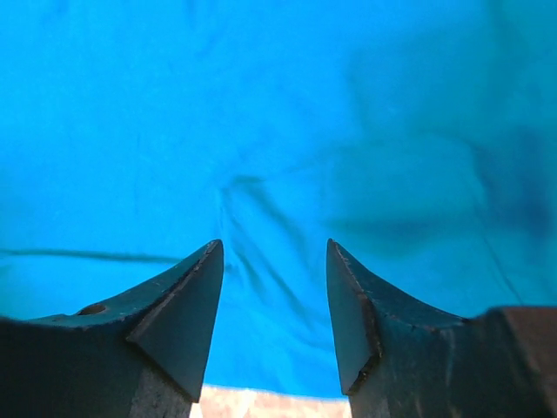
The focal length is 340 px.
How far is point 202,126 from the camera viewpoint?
0.760 feet

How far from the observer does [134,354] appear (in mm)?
65

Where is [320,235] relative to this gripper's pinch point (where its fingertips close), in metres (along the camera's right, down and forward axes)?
(0.028, 0.000, 0.076)

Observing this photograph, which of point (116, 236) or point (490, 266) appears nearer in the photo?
point (490, 266)

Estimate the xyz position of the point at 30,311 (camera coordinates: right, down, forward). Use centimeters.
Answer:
(-21.8, 8.9, 28.9)

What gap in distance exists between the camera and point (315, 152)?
0.721 feet

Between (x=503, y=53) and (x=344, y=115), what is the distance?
94 mm

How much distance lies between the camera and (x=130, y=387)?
2.59 inches

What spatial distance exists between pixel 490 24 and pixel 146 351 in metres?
0.229

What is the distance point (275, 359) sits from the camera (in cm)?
24.8

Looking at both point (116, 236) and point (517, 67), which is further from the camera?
point (116, 236)

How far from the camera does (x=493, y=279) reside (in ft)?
0.693

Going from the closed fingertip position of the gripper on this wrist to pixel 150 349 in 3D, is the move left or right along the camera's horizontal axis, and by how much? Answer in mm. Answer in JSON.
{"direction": "left", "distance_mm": 23}

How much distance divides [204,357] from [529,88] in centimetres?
21.7

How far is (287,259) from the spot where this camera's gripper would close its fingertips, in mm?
84

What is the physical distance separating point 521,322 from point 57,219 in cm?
31.0

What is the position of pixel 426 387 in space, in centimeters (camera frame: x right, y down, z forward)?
(2.1, 2.7, 5.0)

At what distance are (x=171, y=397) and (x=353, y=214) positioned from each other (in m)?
0.159

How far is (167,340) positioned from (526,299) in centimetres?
22.0

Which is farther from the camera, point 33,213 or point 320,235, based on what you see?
point 33,213

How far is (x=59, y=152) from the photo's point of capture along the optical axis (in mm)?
257

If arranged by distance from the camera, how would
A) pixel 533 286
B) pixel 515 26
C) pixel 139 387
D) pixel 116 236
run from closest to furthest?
1. pixel 139 387
2. pixel 515 26
3. pixel 533 286
4. pixel 116 236

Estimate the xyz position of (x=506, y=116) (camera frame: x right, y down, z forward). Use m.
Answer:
(0.128, -0.052, 0.195)

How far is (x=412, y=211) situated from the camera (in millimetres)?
213

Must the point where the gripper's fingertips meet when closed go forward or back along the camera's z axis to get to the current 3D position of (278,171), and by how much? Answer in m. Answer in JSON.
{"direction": "forward", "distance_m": 0.077}

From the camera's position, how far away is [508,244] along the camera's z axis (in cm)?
20.7

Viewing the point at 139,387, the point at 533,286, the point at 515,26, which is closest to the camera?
the point at 139,387
